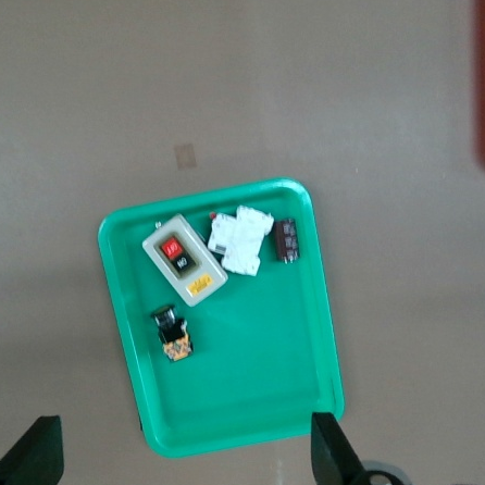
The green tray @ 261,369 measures 0.260 m across.
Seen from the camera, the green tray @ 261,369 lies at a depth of 0.561 m.
